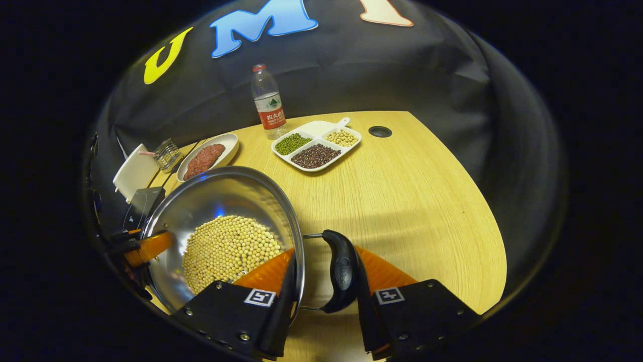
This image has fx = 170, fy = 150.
Operator: I need to know if the spot at pixel x=340, y=82 is closer than 0.7 m to the camera. (yes/no)
Robot: yes
Operator: How much more distant than the spot at pixel x=231, y=259 is the spot at pixel x=241, y=197?
Robot: The spot at pixel x=241, y=197 sits 0.043 m further back.
Operator: Please tell me the depth of the spot at pixel x=319, y=217 as seen from the camera.
Robot: Around 0.206 m.
Operator: Which is nearer to us in this shot, the spot at pixel x=234, y=139 or the spot at pixel x=317, y=296?
Robot: The spot at pixel x=317, y=296, it seems.
